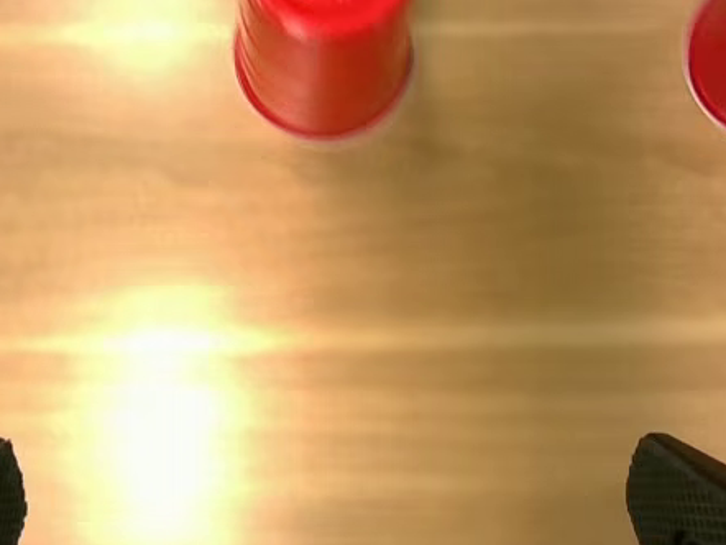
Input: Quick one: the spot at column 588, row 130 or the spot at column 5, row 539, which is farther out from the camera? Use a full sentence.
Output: Between the spot at column 5, row 539 and the spot at column 588, row 130, the more distant from the lens is the spot at column 588, row 130.
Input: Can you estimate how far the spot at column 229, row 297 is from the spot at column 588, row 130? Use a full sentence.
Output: Between the spot at column 588, row 130 and the spot at column 229, row 297, the distance is 21.0 cm.
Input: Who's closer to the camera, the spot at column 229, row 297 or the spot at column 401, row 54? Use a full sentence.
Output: When the spot at column 229, row 297 and the spot at column 401, row 54 are compared by distance to the camera, the closer is the spot at column 401, row 54.
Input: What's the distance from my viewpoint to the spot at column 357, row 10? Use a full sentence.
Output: The spot at column 357, row 10 sits 22.5 cm from the camera.
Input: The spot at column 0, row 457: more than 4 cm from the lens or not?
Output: yes
